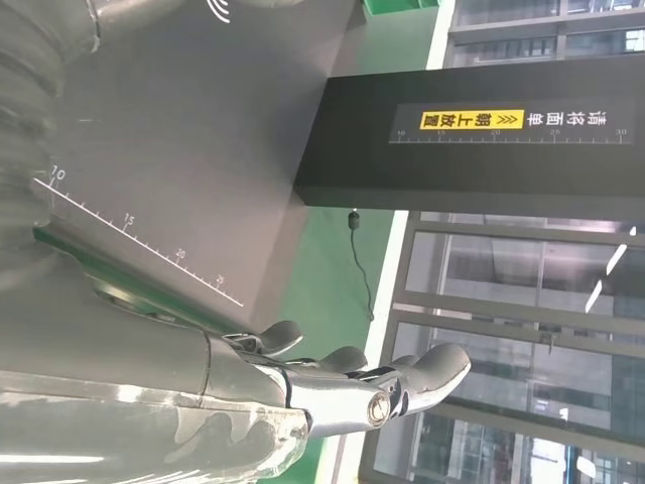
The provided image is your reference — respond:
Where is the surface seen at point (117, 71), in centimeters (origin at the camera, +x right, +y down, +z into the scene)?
(-9.9, -8.3, 21.5)

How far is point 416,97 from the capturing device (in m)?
0.351

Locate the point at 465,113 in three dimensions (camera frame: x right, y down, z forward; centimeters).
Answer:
(10.9, -9.8, 32.6)

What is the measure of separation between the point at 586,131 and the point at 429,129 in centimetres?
10.8

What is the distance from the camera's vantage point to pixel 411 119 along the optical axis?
0.344 m

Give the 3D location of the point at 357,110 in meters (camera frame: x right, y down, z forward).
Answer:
(0.030, -0.113, 0.373)

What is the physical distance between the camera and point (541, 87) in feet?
1.014

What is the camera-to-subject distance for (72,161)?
200 millimetres

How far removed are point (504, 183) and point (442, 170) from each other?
0.045 meters

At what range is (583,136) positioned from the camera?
28.2 centimetres

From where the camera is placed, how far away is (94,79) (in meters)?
0.205

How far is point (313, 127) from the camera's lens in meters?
0.386

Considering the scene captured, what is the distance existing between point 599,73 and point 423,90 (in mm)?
126

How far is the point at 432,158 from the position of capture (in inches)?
12.66

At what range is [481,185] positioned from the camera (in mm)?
298

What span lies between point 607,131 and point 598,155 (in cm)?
2.0

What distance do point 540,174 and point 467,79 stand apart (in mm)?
106

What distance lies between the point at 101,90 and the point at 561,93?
0.291 metres
